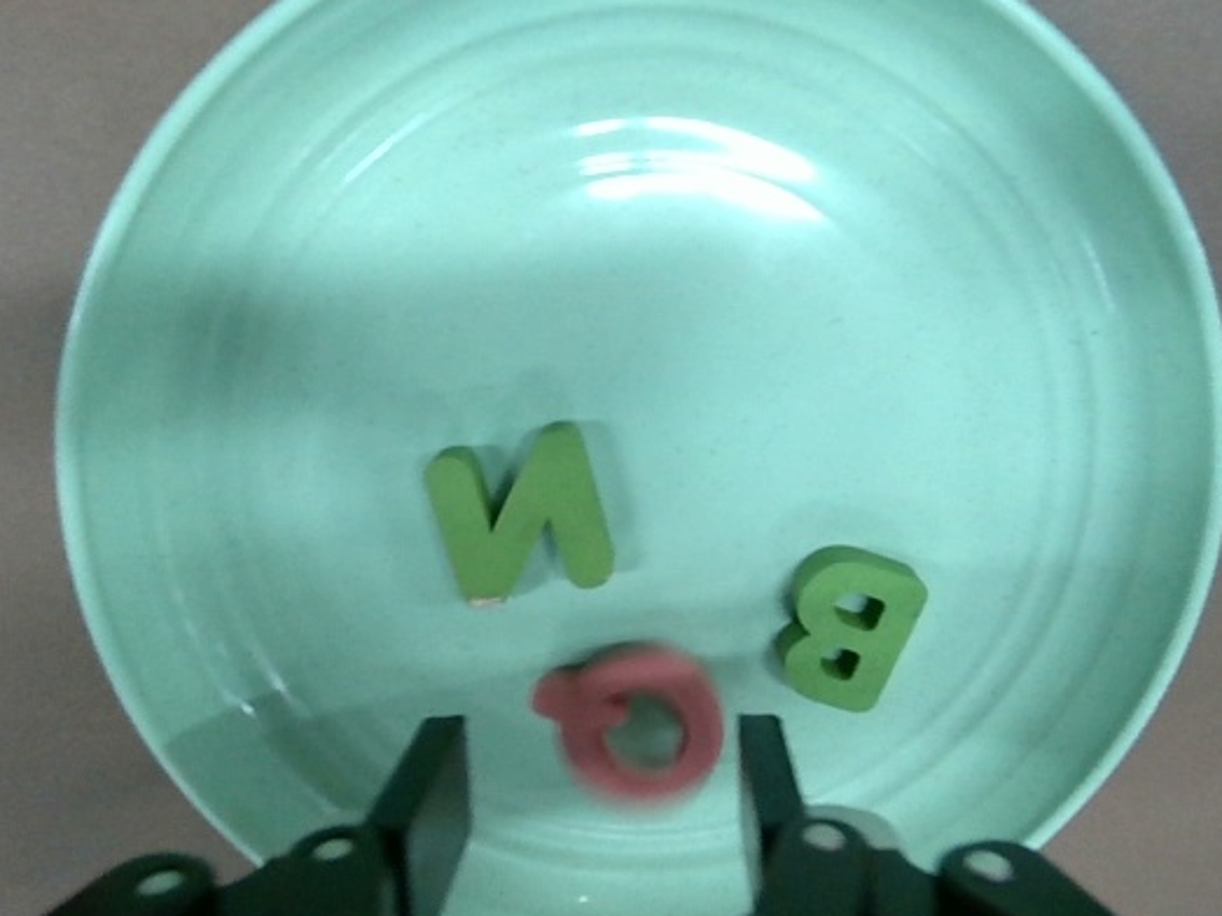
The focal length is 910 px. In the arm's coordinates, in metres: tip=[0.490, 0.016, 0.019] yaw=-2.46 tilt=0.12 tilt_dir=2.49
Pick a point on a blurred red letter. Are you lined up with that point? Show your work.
Blurred red letter: at (636, 720)
Where the gripper would land: (601, 726)
Offset right in the picture ≈ 0.007 m
Offset up in the picture ≈ -0.002 m
Picture right, in the arm's axes = (cos(yaw), sin(yaw)) = (cos(-2.46), sin(-2.46)) = (-0.777, -0.630)
Picture up, in the arm's axes = (-sin(yaw), cos(yaw)) = (0.630, -0.777)
Move = offset right × picture right + offset up × picture up = 0.007 × (-0.777, -0.630) + (-0.002) × (0.630, -0.777) = (-0.007, -0.003) m
Goal = tip + move = (0.490, 0.016) + (-0.007, -0.003) = (0.483, 0.013) m
Distance to move = √((-0.007)² + (-0.003)²) = 0.008 m
Lined up (within 0.02 m)? 0.008 < 0.02, so yes
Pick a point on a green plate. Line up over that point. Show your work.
Green plate: at (1029, 218)
Where the gripper would land: (601, 726)
Offset right in the picture ≈ 0.078 m
Offset up in the picture ≈ 0.094 m
Picture right, in the arm's axes = (cos(yaw), sin(yaw)) = (cos(-2.46), sin(-2.46)) = (-0.777, -0.630)
Picture up, in the arm's axes = (-sin(yaw), cos(yaw)) = (0.630, -0.777)
Move = offset right × picture right + offset up × picture up = 0.078 × (-0.777, -0.630) + 0.094 × (0.630, -0.777) = (-0.001, -0.122) m
Goal = tip + move = (0.490, 0.016) + (-0.001, -0.122) = (0.489, -0.106) m
Distance to move = √((-0.001)² + (-0.122)²) = 0.122 m
Lined up to begin with (within 0.02 m)? 0.122 ≥ 0.02, so no
